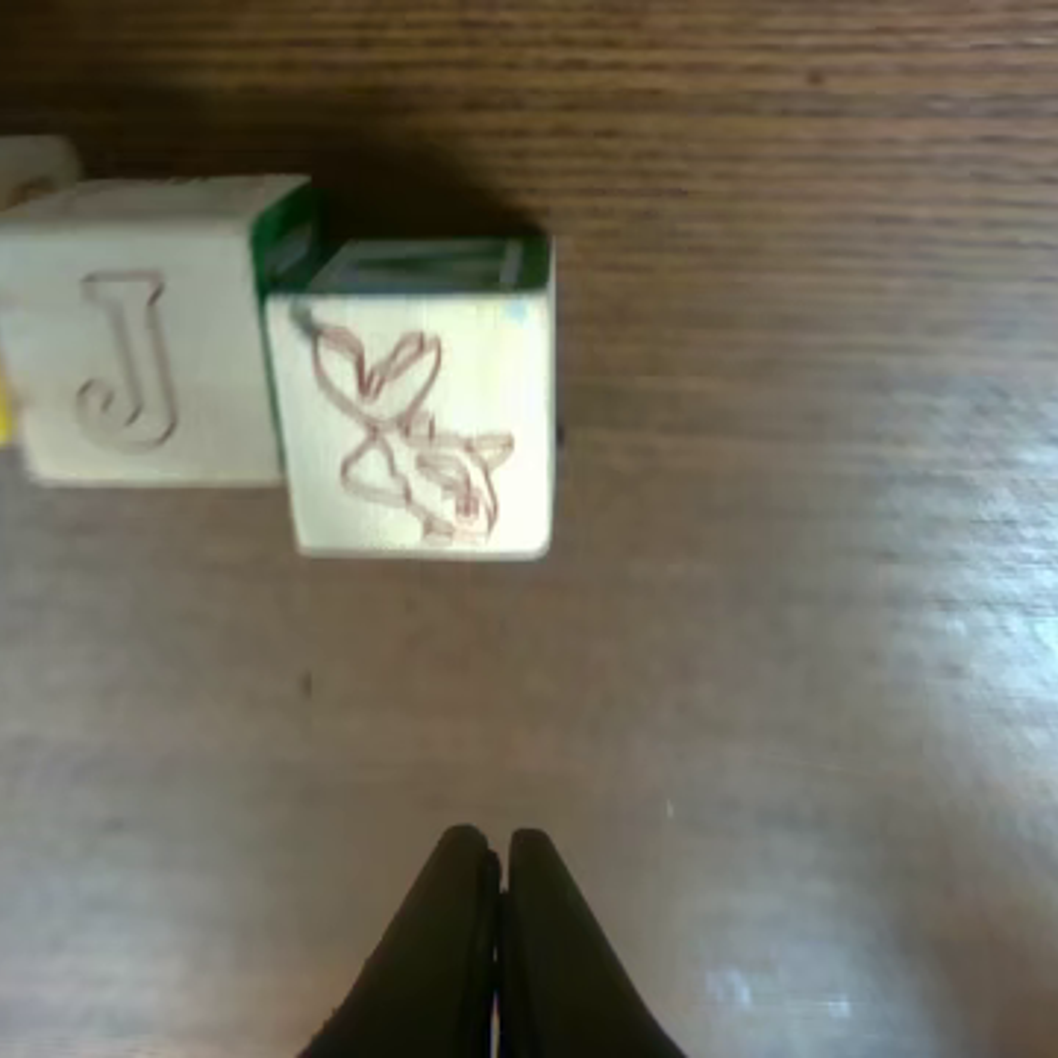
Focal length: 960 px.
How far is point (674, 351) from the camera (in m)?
0.129
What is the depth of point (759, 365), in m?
0.129
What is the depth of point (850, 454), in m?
0.134
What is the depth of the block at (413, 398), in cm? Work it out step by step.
True span: about 3.0 cm
Opposite edges: (277, 398), (553, 398)
Span in the image = 553 - 277 = 276 px
Distance from the camera = focal length * true span / span in the image = 960 * 3.0 / 276 = 10.4 cm
